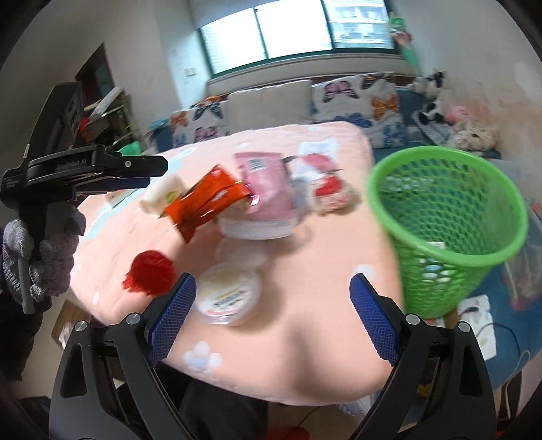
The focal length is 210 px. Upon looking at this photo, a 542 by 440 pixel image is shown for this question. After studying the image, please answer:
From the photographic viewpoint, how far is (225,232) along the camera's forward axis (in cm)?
22.4

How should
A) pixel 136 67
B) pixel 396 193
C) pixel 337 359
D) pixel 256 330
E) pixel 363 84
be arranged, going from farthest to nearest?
pixel 136 67, pixel 363 84, pixel 396 193, pixel 256 330, pixel 337 359

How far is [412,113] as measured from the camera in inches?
40.12

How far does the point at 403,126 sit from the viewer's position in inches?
40.48

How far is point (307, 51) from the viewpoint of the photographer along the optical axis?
5.220ft

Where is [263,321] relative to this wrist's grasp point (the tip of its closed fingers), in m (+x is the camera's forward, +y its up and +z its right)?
(0.052, -0.061, -0.010)

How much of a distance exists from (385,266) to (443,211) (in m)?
0.287

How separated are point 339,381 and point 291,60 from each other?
86.87 inches

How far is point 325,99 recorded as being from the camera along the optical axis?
1073 millimetres

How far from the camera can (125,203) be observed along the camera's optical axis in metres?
0.507

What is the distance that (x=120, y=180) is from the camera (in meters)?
0.194

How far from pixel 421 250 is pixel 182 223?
290 mm

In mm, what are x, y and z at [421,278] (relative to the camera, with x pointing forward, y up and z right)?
(215, -79, 196)

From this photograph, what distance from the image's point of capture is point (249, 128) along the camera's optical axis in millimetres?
1275

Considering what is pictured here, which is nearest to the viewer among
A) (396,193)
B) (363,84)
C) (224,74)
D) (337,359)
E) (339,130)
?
(337,359)

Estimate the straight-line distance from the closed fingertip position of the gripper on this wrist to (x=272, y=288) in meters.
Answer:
0.087

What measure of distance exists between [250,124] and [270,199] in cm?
118.2

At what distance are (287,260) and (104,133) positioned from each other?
2138 mm

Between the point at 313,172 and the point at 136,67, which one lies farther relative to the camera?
the point at 136,67

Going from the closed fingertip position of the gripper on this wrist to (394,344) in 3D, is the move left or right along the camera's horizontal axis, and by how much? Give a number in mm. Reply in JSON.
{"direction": "right", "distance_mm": 45}

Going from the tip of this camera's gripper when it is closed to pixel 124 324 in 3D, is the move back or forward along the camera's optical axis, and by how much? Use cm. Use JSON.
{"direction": "back", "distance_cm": 6.9}

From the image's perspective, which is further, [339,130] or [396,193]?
[339,130]

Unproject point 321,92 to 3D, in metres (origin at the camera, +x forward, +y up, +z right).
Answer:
(1.066, 0.758, 0.291)

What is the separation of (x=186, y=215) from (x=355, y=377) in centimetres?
26.7

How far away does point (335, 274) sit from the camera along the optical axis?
8.00 inches

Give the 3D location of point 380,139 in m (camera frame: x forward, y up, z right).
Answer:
(1.060, 0.467, 0.643)

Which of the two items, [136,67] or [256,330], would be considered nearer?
[256,330]
